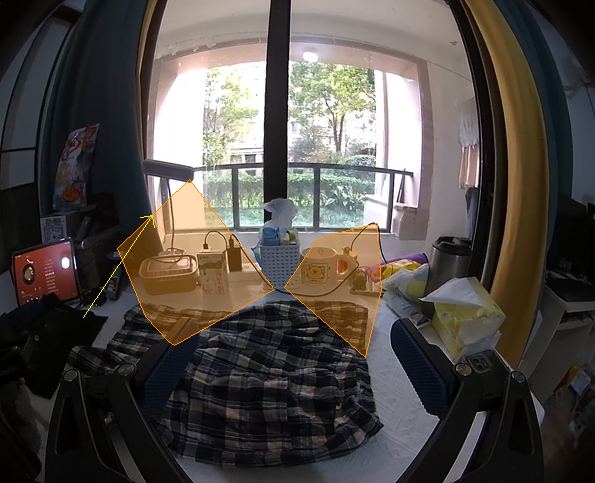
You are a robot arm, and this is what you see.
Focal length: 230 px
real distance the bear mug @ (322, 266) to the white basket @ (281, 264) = 9.8 centimeters
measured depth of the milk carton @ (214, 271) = 52.2 centimeters
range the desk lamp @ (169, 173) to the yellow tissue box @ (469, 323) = 67.6 centimeters
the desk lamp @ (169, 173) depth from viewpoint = 48.2 centimeters
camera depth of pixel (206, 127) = 180.6 centimeters
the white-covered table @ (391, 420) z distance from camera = 20.8 centimeters
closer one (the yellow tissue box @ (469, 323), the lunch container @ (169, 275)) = The yellow tissue box
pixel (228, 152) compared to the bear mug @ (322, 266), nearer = The bear mug @ (322, 266)
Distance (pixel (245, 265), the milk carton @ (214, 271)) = 12.6 centimeters
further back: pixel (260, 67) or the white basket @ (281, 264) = Pixel (260, 67)
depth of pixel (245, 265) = 63.8 centimeters
